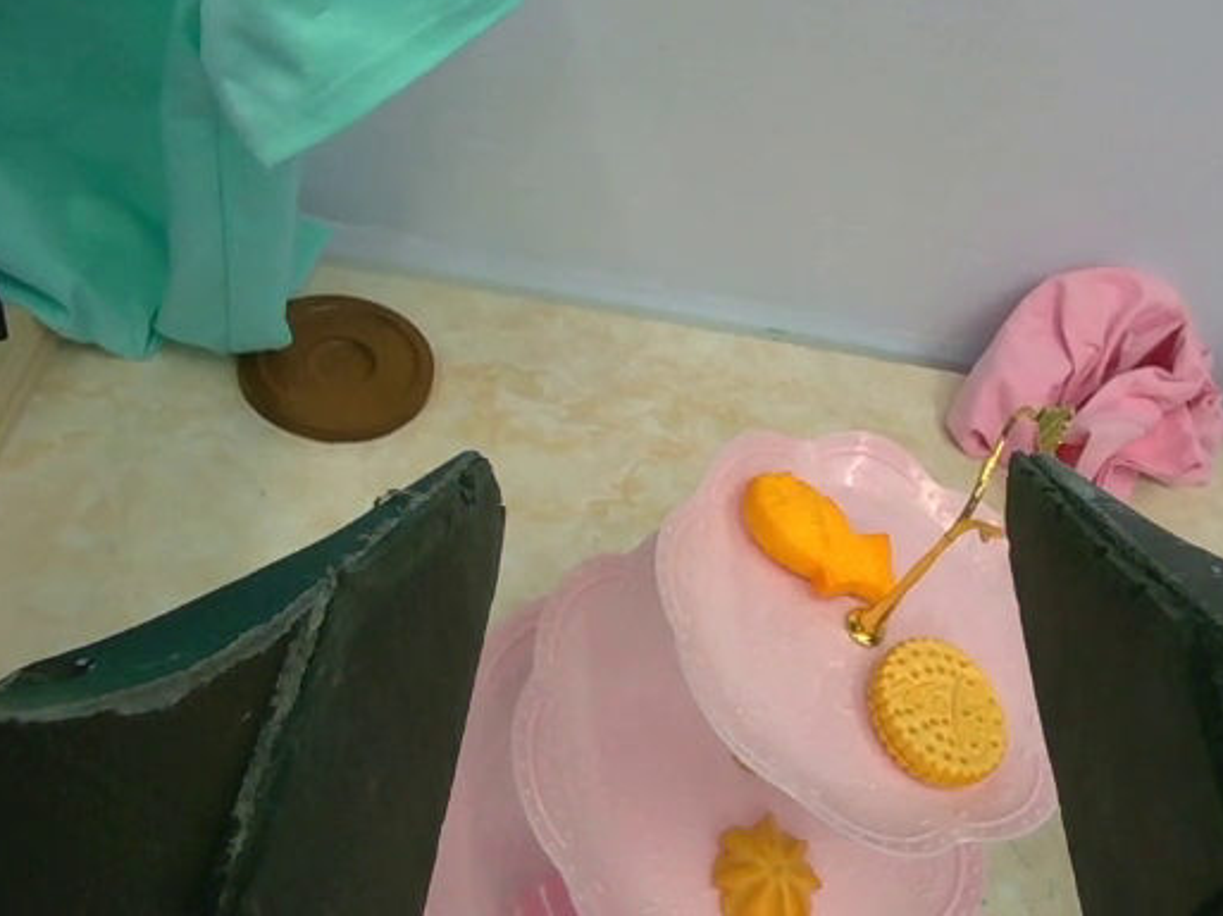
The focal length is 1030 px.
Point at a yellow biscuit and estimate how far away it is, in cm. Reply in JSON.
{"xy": [940, 723], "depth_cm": 32.3}
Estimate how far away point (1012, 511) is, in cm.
14.5
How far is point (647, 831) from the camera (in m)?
0.37
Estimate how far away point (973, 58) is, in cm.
68.2
